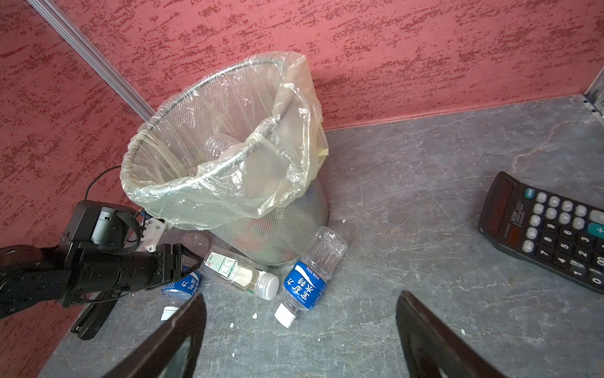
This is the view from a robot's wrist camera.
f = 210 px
[INFO] the black calculator lateral side relative to the gripper: right
[INFO] remaining stroke from the jaw tips to the black calculator (mm): 184
[INFO] remaining stroke from the jaw tips to the small bottle at <305, 282> (mm): 174
[INFO] the small bottle at <305, 282> offset left or right of the gripper (mm; positive means left): -14
